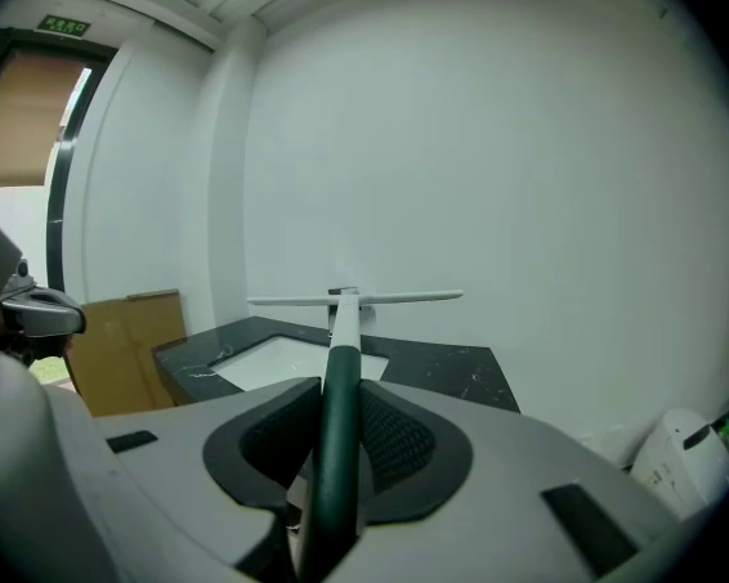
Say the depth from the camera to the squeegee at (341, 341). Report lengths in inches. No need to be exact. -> About 5 in.
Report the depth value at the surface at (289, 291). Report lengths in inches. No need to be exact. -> About 31 in.
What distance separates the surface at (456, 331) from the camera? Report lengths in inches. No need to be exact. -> About 23 in.
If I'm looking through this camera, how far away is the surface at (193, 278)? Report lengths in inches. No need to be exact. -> About 30 in.
